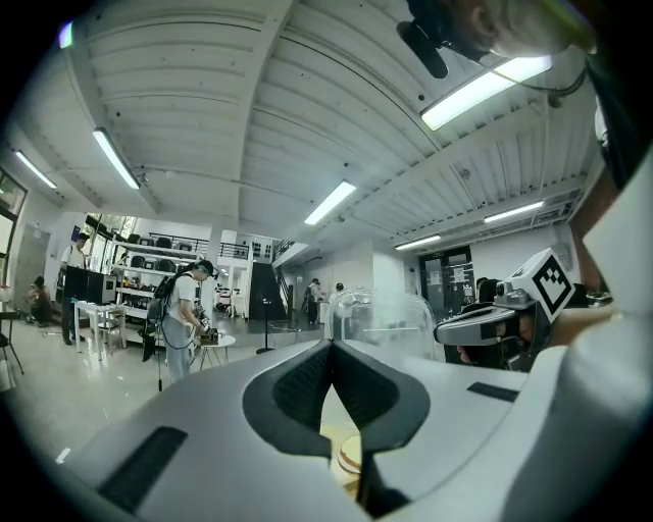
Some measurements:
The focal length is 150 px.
> From the camera, how far is the spot at pixel column 386, row 257? In meters, please.
4.26 m
> So how far away from us is the spot at pixel column 237, row 325 in this picture? In meters, please.
3.61 m
> I need to know: is the spot at pixel column 292, row 176 over 0.85 m from the camera? Return a boolean.
True
